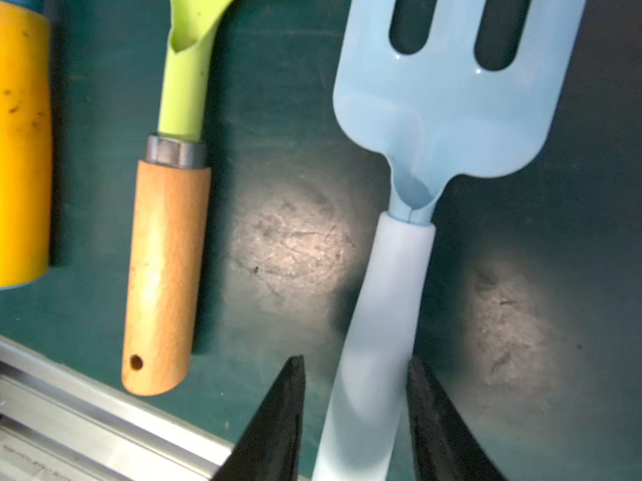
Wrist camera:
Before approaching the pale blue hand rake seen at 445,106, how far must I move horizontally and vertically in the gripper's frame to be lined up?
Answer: Move 3.0 centimeters to the right and 7.2 centimeters up.
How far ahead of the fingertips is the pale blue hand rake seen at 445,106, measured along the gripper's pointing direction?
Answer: 3.8 centimeters from the fingertips.
